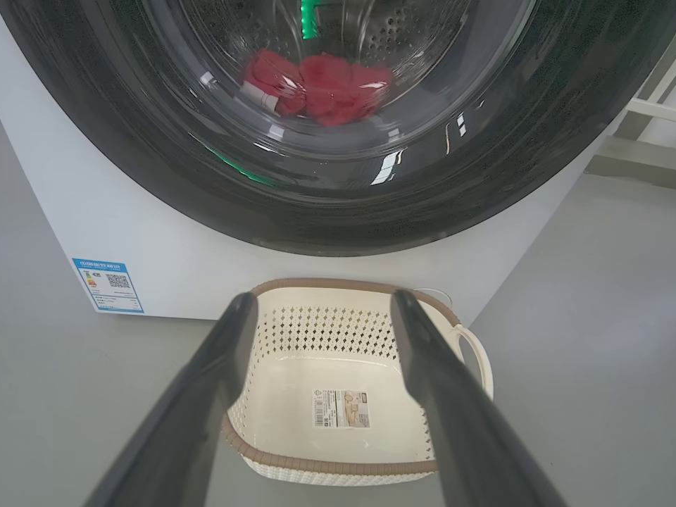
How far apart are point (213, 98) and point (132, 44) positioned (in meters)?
0.079

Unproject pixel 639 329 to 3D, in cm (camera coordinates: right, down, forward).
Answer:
(64.8, 16.3, 73.0)

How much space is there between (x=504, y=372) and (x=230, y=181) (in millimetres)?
550

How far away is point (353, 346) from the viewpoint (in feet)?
1.804

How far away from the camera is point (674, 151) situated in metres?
1.348

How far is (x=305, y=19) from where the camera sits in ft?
1.198

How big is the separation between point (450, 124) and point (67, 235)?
46.8 cm

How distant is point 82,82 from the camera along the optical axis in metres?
0.272

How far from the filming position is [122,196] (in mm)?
381

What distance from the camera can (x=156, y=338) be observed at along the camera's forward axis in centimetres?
52.8

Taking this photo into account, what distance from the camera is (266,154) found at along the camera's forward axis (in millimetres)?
342

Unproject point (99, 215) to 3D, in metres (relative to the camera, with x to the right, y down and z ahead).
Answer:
(-0.286, -0.046, 0.397)

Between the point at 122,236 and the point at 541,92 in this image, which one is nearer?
the point at 541,92

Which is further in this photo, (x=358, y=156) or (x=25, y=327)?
(x=25, y=327)

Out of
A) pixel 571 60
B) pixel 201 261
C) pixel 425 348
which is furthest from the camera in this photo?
pixel 201 261

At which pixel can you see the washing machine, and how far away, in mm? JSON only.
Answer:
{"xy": [105, 211], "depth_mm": 395}

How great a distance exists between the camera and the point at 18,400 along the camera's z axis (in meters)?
0.423

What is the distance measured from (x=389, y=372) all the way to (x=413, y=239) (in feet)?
0.880
